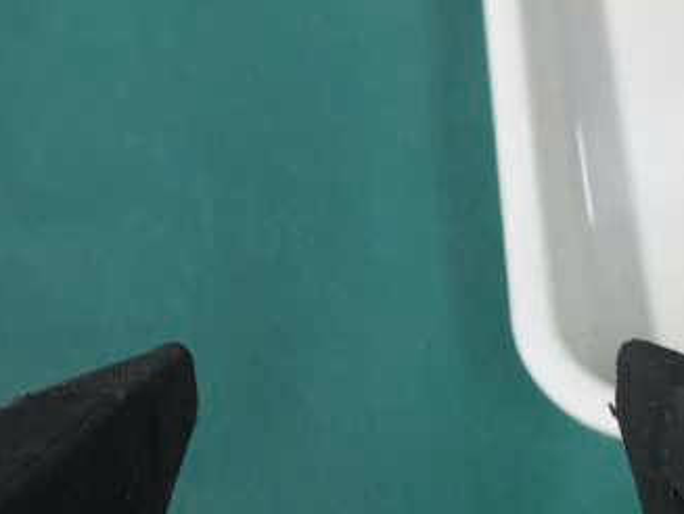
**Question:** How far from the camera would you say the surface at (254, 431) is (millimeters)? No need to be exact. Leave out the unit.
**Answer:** 333

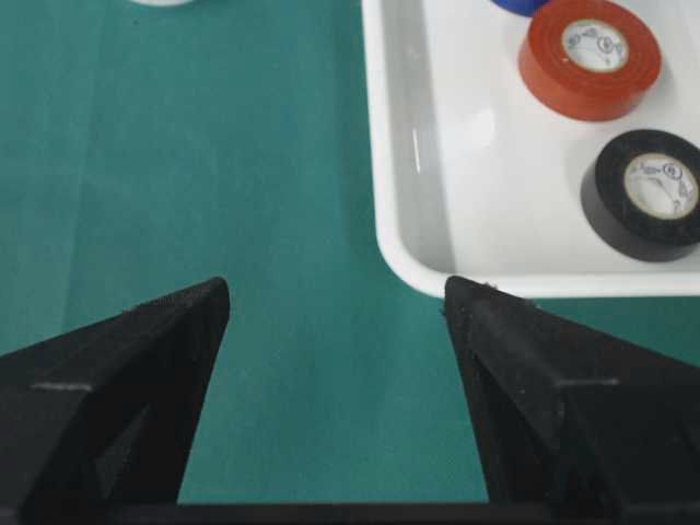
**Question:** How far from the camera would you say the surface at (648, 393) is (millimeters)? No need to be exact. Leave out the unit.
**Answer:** 87

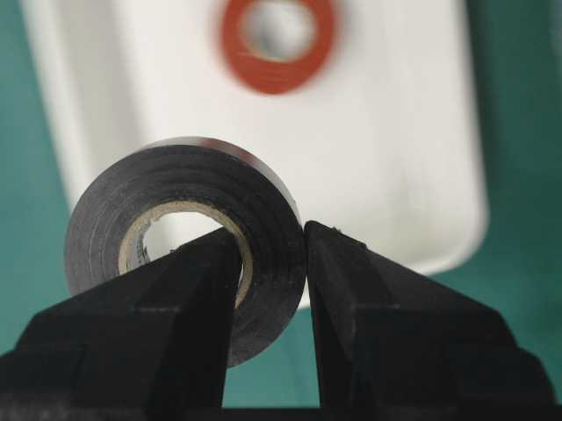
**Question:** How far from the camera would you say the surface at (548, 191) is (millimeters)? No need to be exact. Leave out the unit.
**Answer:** 390

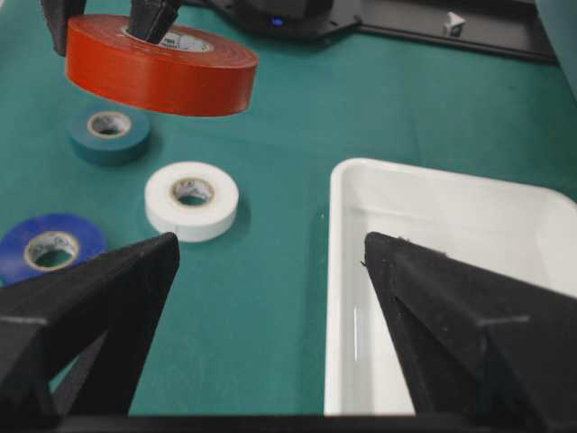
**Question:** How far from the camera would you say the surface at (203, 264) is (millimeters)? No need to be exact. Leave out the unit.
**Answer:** 445

